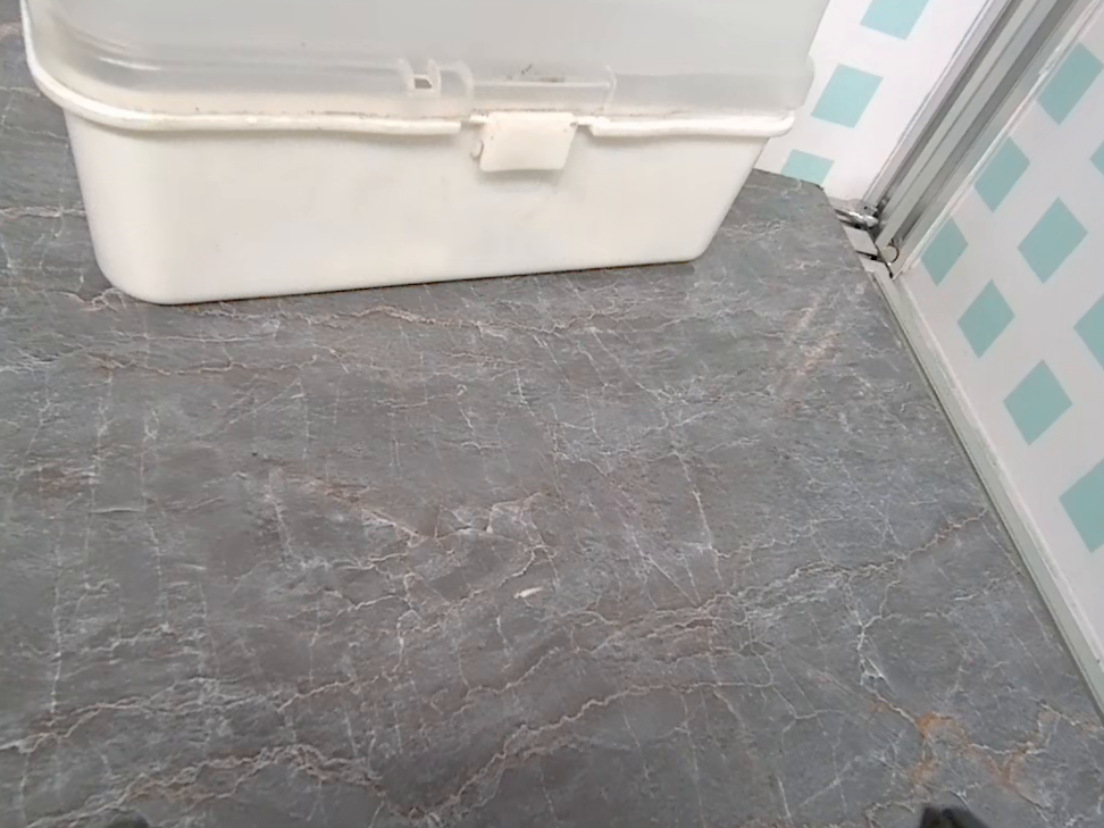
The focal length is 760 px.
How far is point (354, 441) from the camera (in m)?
0.24
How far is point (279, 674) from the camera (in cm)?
18.8
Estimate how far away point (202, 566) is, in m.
0.20
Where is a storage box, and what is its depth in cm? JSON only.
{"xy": [425, 28], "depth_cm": 21.7}
